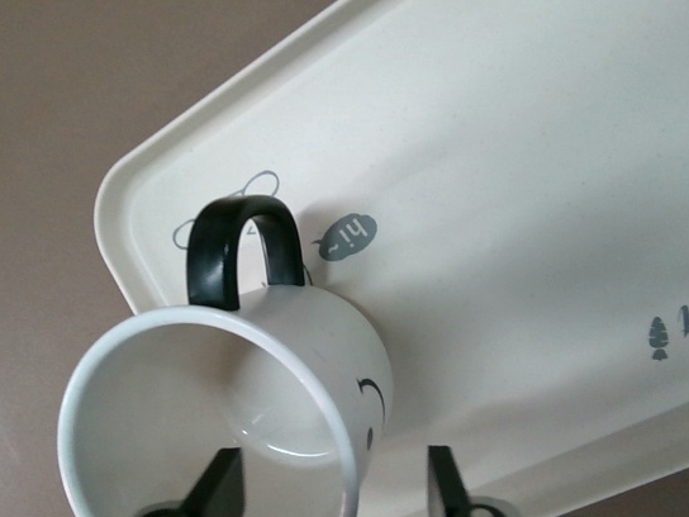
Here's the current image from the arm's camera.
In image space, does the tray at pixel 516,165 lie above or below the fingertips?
above
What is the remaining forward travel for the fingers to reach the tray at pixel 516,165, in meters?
roughly 0.04 m
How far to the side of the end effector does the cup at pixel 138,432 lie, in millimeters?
left 69 mm
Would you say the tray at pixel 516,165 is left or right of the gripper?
right
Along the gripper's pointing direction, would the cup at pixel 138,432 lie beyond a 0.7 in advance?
no
